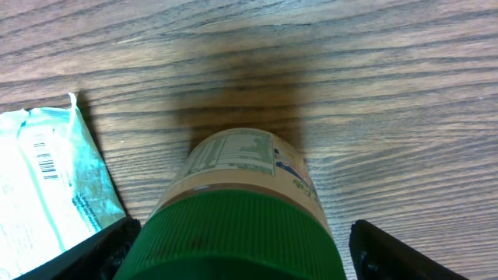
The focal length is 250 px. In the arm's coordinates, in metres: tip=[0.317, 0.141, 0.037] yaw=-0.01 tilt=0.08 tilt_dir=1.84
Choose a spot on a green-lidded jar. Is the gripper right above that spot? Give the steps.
Green-lidded jar: at (236, 226)
Where the gripper would land: (248, 175)
Offset right in the picture ≈ -0.001 m
Offset up in the picture ≈ 0.025 m (measured parallel to the ground, though from here the point appears below the landing spot)
Picture right, in the arm's axes = (cos(yaw), sin(yaw)) = (cos(-0.01), sin(-0.01)) = (1.000, -0.010)
Picture up, in the arm's axes = (-sin(yaw), cos(yaw)) = (0.010, 1.000)
Move = offset right · picture right + offset up · picture up = -0.001 · (1.000, -0.010) + 0.025 · (0.010, 1.000) = (-0.001, 0.025) m
Target = tip + move = (0.317, 0.141) + (-0.001, 0.025) = (0.316, 0.166) m
Distance to move = √((-0.001)² + 0.025²) = 0.025 m
Lined up (within 0.02 m)? 0.025 ≥ 0.02, so no
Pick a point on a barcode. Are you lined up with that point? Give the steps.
Barcode: at (43, 156)
Where the gripper would land: (248, 175)
Offset right in the picture ≈ -0.098 m
Offset up in the picture ≈ 0.017 m
Picture right, in the arm's axes = (cos(yaw), sin(yaw)) = (cos(-0.01), sin(-0.01)) = (1.000, -0.010)
Picture up, in the arm's axes = (-sin(yaw), cos(yaw)) = (0.010, 1.000)
Move = offset right · picture right + offset up · picture up = -0.098 · (1.000, -0.010) + 0.017 · (0.010, 1.000) = (-0.098, 0.018) m
Target = tip + move = (0.317, 0.141) + (-0.098, 0.018) = (0.219, 0.159) m
Distance to move = √((-0.098)² + 0.018²) = 0.100 m
Lined up (within 0.02 m)? 0.100 ≥ 0.02, so no
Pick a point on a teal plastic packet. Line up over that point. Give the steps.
Teal plastic packet: at (61, 205)
Where the gripper would land: (248, 175)
Offset right in the picture ≈ -0.093 m
Offset up in the picture ≈ -0.008 m
Picture right, in the arm's axes = (cos(yaw), sin(yaw)) = (cos(-0.01), sin(-0.01)) = (1.000, -0.010)
Picture up, in the arm's axes = (-sin(yaw), cos(yaw)) = (0.010, 1.000)
Move = offset right · picture right + offset up · picture up = -0.093 · (1.000, -0.010) + (-0.008) · (0.010, 1.000) = (-0.093, -0.007) m
Target = tip + move = (0.317, 0.141) + (-0.093, -0.007) = (0.224, 0.134) m
Distance to move = √((-0.093)² + (-0.007)²) = 0.093 m
Already lined up (within 0.02 m)? 0.093 ≥ 0.02, so no
